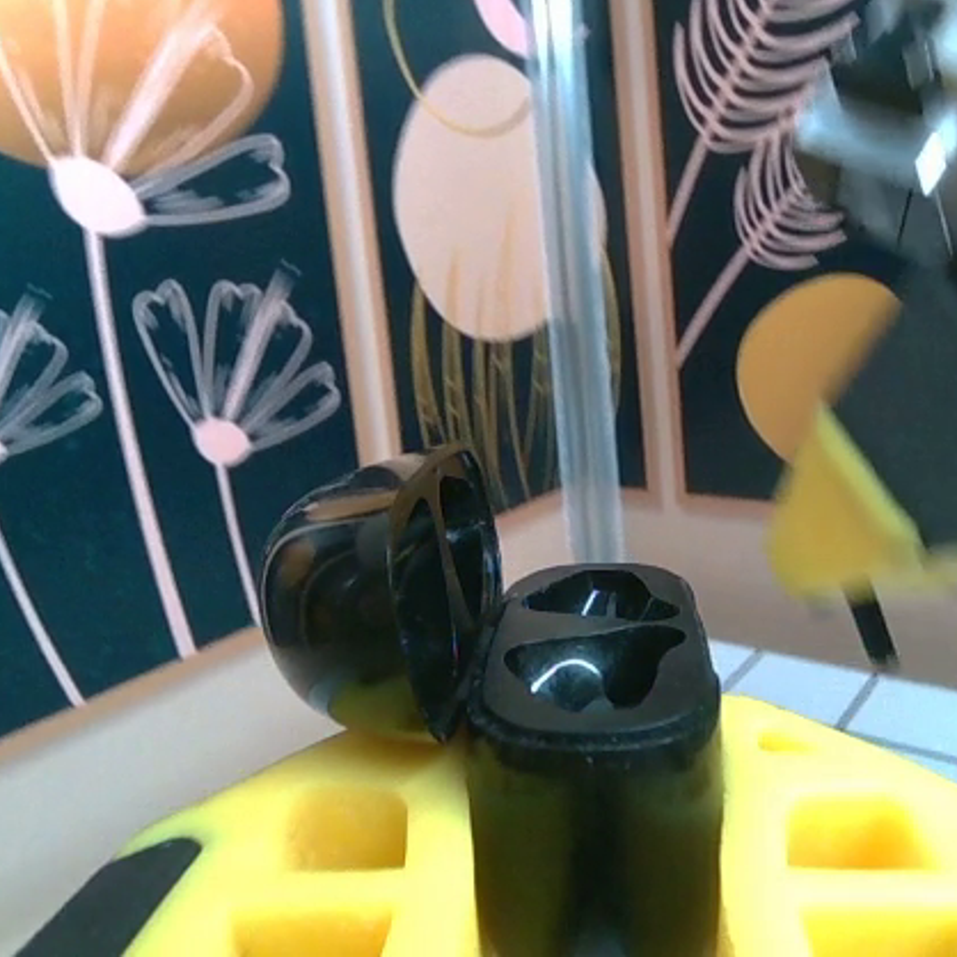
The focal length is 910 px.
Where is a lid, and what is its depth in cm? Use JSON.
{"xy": [381, 568], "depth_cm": 7.0}
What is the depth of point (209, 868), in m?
0.061
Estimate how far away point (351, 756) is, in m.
0.075
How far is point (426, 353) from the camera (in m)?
0.763
